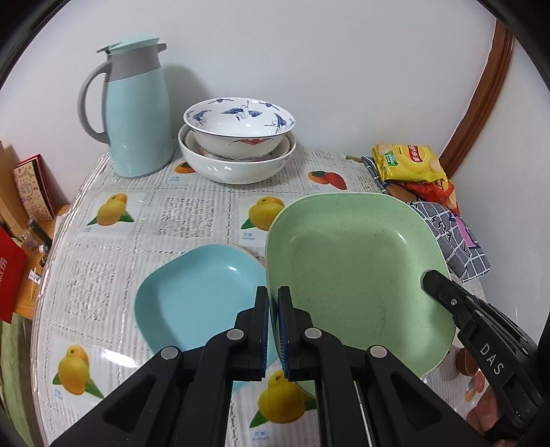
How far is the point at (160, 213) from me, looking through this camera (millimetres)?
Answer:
271 millimetres.
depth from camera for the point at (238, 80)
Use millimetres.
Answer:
325 millimetres.
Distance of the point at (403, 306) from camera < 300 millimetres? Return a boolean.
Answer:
True
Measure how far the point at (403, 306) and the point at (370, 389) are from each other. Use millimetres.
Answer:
111 millimetres.
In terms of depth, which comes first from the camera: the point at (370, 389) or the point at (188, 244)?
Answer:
The point at (370, 389).
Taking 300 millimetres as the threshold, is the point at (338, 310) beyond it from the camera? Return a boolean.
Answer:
False
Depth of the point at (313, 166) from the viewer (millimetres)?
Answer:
413 millimetres.
